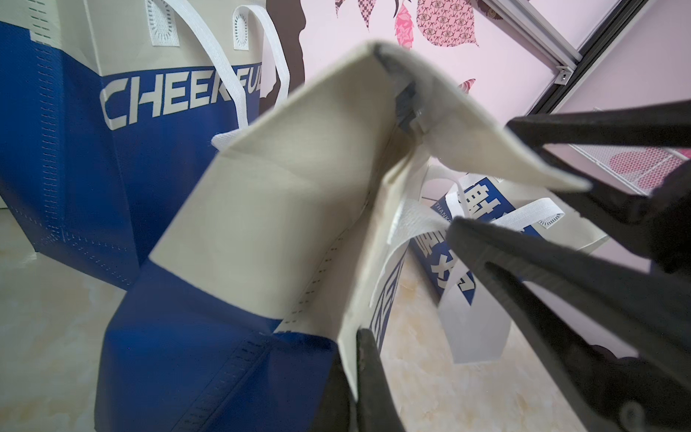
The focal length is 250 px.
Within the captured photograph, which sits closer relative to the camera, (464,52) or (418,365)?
(418,365)

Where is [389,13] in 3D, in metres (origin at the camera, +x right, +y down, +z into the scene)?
(0.078, -0.331, 0.418)

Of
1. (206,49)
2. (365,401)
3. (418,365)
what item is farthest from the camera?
(418,365)

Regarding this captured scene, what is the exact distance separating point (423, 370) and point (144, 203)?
0.350 metres

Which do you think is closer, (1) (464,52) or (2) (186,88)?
(2) (186,88)

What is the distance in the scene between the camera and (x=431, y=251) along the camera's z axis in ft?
1.403

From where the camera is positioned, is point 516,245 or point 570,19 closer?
point 516,245

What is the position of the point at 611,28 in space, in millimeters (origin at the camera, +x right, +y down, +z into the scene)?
(581, -384, 511)

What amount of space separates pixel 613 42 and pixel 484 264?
787mm

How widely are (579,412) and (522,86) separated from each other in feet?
2.380

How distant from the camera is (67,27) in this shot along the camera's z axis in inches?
5.10

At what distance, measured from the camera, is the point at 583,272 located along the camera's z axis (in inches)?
2.40

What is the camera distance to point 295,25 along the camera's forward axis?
0.396m

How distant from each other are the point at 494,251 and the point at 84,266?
0.312 meters

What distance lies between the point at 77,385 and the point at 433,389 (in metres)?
0.346

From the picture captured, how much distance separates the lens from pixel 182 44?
17.9cm

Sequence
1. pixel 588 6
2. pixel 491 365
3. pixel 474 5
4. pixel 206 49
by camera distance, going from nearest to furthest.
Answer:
pixel 206 49 → pixel 491 365 → pixel 474 5 → pixel 588 6

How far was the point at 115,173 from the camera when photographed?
16.9cm

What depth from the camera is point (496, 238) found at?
7.5 centimetres

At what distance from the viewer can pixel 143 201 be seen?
0.630 feet

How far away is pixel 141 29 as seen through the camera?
15.1 centimetres

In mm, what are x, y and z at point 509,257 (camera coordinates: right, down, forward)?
(49, 11, 73)

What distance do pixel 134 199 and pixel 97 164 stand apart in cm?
2.9
